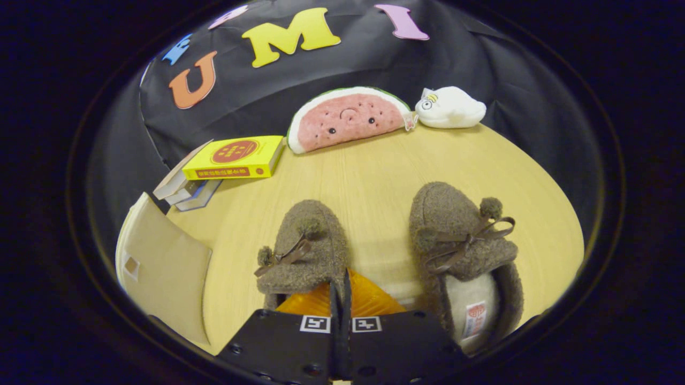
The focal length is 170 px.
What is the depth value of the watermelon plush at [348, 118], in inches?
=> 13.6 in
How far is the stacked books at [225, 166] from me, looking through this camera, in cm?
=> 32.5 cm
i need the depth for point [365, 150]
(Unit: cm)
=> 37.1 cm
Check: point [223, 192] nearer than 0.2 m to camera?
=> no
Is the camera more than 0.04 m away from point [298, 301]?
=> yes
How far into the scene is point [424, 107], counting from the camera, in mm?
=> 357 mm
